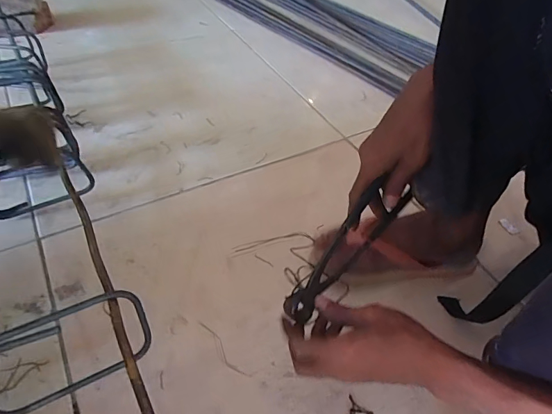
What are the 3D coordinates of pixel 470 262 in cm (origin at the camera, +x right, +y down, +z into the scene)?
(25.5, 7.3, 50.3)

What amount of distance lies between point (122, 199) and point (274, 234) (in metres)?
0.22

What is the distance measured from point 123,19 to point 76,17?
99 millimetres

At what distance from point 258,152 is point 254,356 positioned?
1.137 feet

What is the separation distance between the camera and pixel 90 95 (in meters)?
0.74

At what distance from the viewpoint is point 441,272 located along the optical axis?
50.4cm

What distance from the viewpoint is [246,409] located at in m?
0.40

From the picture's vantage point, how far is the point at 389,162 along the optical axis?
0.37m

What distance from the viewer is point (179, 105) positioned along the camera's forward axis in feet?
2.46

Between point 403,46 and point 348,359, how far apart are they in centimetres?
79.7

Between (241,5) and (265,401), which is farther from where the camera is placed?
(241,5)

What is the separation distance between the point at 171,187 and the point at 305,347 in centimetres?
35.5

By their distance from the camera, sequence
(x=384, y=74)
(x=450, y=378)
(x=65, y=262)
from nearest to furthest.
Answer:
1. (x=450, y=378)
2. (x=65, y=262)
3. (x=384, y=74)

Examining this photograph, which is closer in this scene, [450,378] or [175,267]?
[450,378]

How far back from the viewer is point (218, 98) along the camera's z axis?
78.1cm

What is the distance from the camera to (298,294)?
388 millimetres

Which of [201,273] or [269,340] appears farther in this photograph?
[201,273]

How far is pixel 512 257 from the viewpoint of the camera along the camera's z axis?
55.4 centimetres

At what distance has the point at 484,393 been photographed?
297mm

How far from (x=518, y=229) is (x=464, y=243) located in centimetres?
14.7

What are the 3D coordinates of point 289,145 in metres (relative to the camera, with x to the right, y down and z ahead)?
(0.024, -0.108, 0.698)

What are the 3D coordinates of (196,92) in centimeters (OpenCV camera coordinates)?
(-15.2, -22.2, 78.3)

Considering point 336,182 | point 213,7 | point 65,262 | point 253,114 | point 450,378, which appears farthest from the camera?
point 213,7
